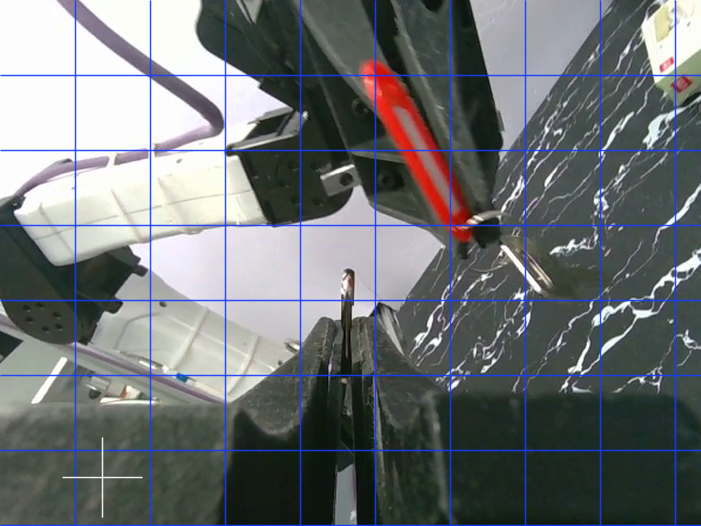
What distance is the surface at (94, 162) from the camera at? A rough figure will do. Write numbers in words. Thirty-three centimetres.
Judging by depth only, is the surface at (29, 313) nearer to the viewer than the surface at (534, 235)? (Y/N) Y.
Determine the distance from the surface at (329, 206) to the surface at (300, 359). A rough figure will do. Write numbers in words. Nineteen centimetres.
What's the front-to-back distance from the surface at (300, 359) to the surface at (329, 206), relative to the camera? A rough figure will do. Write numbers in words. Eighteen centimetres.
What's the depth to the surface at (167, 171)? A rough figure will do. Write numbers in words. Thirty centimetres.
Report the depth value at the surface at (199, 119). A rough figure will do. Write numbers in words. Sixty-four centimetres.
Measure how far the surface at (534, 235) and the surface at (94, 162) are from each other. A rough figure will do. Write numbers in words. Forty-three centimetres.
